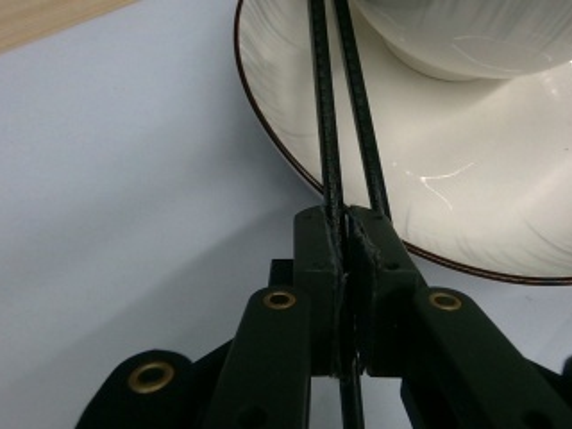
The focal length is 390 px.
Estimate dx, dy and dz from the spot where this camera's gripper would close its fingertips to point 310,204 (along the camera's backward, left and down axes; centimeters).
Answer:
(-3.3, 0.6, -1.1)

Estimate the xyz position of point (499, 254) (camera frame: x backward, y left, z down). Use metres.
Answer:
(-0.124, -0.070, 0.013)

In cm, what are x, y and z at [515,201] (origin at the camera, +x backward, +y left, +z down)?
(-14.6, -8.9, -0.5)

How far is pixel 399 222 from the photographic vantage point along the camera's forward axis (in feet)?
0.44

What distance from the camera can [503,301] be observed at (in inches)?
5.38

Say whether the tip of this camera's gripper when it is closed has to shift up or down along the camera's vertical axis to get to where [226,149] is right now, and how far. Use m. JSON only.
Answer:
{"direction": "up", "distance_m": 0.033}

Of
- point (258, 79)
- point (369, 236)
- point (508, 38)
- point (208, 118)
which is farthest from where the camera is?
point (208, 118)

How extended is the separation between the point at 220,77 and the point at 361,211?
10.2 centimetres

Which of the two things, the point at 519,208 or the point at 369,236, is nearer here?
the point at 369,236

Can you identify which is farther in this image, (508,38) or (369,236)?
(508,38)

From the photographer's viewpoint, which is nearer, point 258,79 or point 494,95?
point 258,79

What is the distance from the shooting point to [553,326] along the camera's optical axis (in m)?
0.13

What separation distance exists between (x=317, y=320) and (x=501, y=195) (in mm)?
109

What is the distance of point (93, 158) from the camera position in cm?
14.8

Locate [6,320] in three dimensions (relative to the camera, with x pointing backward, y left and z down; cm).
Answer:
(-12.4, 8.7, 3.3)

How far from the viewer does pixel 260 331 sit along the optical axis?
0.207 ft

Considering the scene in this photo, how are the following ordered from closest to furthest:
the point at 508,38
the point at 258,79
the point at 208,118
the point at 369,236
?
the point at 369,236 < the point at 508,38 < the point at 258,79 < the point at 208,118

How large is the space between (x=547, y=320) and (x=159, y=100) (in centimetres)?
17.0

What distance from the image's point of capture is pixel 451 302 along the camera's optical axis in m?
0.07

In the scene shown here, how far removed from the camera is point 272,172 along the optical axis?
150 mm

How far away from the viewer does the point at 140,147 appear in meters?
0.15

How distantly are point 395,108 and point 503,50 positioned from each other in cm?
4.7

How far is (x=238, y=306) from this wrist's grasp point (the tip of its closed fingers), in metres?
0.04

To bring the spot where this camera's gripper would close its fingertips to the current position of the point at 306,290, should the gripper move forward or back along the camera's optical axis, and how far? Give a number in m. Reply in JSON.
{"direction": "back", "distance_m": 0.036}

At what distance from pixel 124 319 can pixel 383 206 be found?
0.09 metres

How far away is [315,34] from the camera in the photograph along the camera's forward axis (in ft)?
0.41
